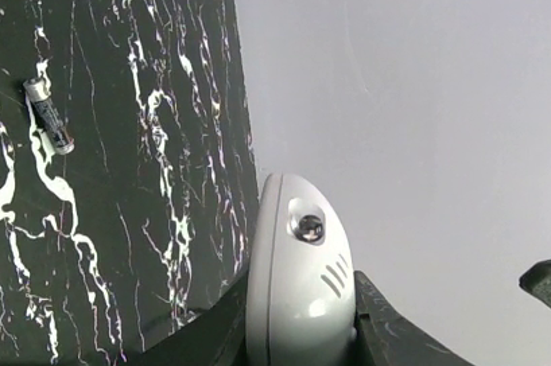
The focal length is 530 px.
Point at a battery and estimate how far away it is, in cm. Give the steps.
Position in the image: (38, 97)
Edges: (32, 80), (65, 153)
Span in the image = √((65 − 32)² + (153 − 80)²) = 80 px
Real span ≈ 4.3 cm
Distance = focal length × real span ÷ span in the image = 530 × 4.3 ÷ 80 = 28.5 cm
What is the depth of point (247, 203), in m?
0.648
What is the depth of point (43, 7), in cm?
28.8
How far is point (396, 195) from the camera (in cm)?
73.9
